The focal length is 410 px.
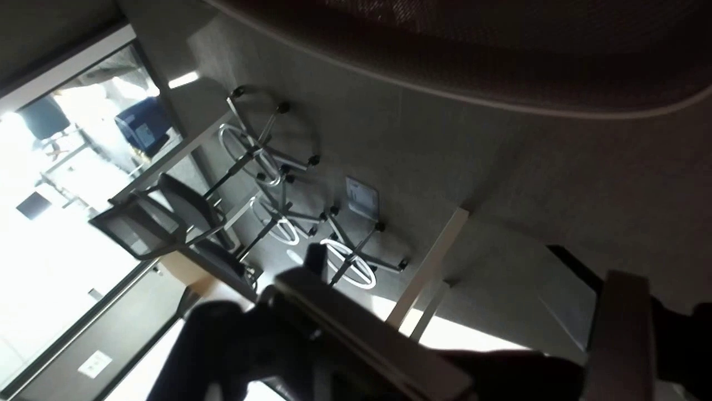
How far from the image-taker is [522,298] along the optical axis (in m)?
2.417

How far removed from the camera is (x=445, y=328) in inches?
126.79

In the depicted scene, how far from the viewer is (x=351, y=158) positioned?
2.424m

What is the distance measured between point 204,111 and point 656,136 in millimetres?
2808

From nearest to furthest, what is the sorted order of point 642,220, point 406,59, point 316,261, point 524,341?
1. point 316,261
2. point 406,59
3. point 642,220
4. point 524,341

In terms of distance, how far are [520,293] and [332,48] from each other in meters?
2.415

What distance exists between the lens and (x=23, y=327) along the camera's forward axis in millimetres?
3374

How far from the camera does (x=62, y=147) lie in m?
3.866

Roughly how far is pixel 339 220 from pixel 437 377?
9.813 ft

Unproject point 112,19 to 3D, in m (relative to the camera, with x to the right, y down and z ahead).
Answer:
(-1.653, -1.238, 2.759)

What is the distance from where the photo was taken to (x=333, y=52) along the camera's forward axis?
10.18 inches

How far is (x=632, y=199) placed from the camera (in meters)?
1.564

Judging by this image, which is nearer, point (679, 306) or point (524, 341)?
point (679, 306)

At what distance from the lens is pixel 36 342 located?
3430 millimetres

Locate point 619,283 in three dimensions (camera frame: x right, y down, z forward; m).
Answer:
(0.081, 0.025, 0.126)

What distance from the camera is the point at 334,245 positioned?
3231 mm

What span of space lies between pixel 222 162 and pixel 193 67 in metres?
0.875

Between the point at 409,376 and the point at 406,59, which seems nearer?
the point at 409,376

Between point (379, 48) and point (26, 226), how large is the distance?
14.471ft

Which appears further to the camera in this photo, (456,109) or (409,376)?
(456,109)

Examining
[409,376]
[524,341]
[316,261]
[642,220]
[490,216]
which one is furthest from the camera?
[524,341]

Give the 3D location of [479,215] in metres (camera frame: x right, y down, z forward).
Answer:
(0.634, 0.069, 2.126)

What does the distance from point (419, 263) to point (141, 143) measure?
2512 millimetres
